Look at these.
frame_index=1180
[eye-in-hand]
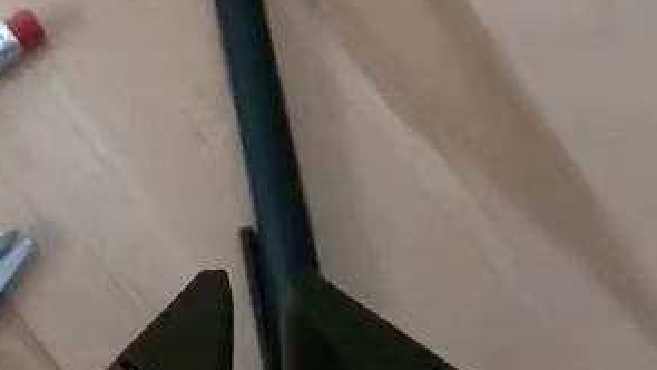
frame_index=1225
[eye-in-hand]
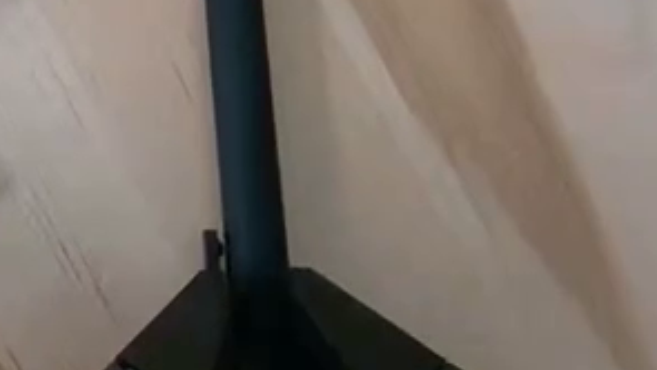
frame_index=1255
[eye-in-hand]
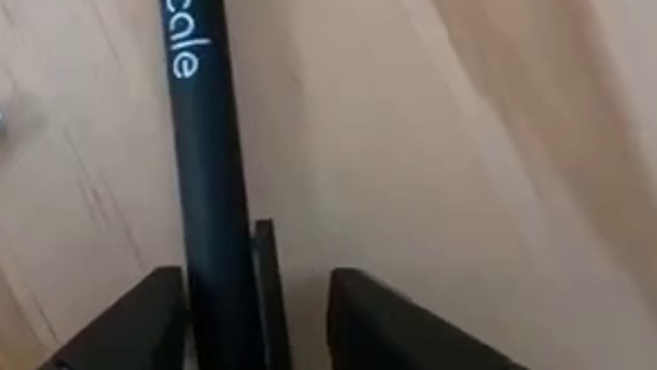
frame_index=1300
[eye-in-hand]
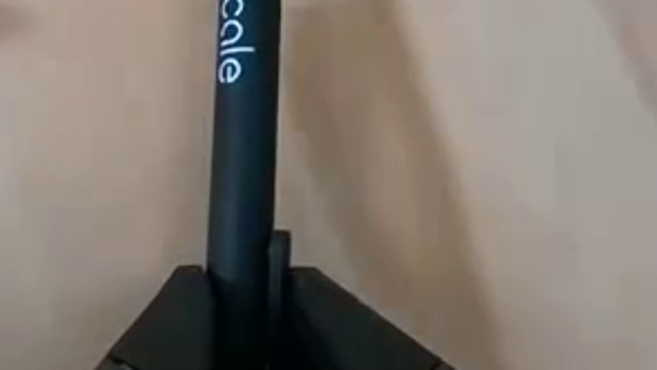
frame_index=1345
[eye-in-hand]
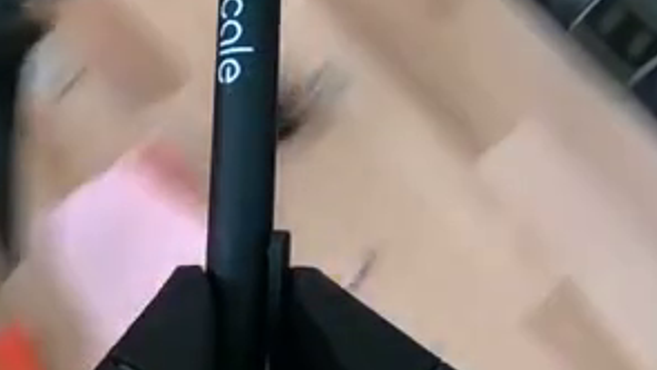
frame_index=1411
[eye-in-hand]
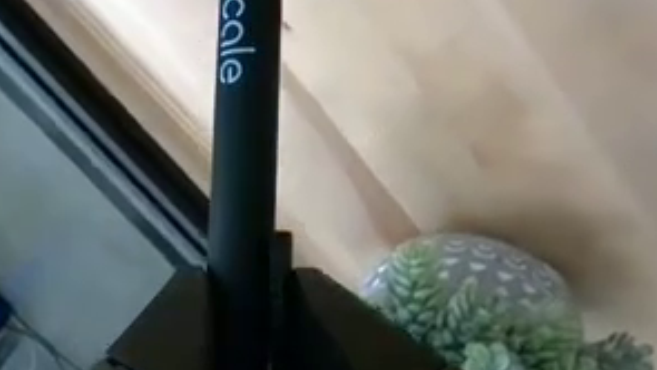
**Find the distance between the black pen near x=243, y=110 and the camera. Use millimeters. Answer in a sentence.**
As far as I can tell, the black pen near x=243, y=110 is 100 millimeters from the camera.

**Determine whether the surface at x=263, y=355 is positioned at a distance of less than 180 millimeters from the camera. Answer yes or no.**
yes

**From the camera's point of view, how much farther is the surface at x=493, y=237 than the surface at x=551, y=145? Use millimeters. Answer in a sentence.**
With the surface at x=551, y=145 set to zero depth, the surface at x=493, y=237 sits at 44 millimeters.

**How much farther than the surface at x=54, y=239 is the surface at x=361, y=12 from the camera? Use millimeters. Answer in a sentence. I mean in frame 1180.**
Relative to the surface at x=54, y=239, the surface at x=361, y=12 is further back by 20 millimeters.

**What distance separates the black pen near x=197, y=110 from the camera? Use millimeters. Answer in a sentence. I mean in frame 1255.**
The black pen near x=197, y=110 appears at a camera distance of 101 millimeters.

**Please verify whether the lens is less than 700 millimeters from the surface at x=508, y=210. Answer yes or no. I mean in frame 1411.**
yes

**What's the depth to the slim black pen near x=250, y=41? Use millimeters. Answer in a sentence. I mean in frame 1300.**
As far as I can tell, the slim black pen near x=250, y=41 is 103 millimeters from the camera.

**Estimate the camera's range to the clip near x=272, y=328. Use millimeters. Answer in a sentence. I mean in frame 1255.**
From the lens, the clip near x=272, y=328 is about 104 millimeters away.

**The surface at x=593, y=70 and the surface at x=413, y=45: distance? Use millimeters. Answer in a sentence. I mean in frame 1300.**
Going straight from the surface at x=593, y=70 to the surface at x=413, y=45 covers 42 millimeters.

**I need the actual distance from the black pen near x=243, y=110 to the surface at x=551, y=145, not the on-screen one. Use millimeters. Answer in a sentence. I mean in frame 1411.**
The actual distance between the black pen near x=243, y=110 and the surface at x=551, y=145 is close to 203 millimeters.

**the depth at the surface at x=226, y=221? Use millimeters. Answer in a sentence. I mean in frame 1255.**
From the lens, the surface at x=226, y=221 is about 100 millimeters away.

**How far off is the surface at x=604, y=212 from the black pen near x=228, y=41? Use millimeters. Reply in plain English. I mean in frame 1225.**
Straight-line distance, the black pen near x=228, y=41 to the surface at x=604, y=212: 71 millimeters.

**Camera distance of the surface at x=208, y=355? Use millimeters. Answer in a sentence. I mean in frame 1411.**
Along the camera's viewing axis, the surface at x=208, y=355 is 76 millimeters out.

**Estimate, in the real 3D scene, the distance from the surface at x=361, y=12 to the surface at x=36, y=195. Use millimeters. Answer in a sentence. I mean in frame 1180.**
The distance of the surface at x=361, y=12 from the surface at x=36, y=195 is about 75 millimeters.

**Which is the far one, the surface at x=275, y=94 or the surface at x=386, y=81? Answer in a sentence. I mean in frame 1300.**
Comparing the surface at x=275, y=94 with the surface at x=386, y=81, the object at greater depth is the surface at x=386, y=81.

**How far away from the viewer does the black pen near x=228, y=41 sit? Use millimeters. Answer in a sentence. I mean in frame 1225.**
The camera is separated from the black pen near x=228, y=41 by 114 millimeters.

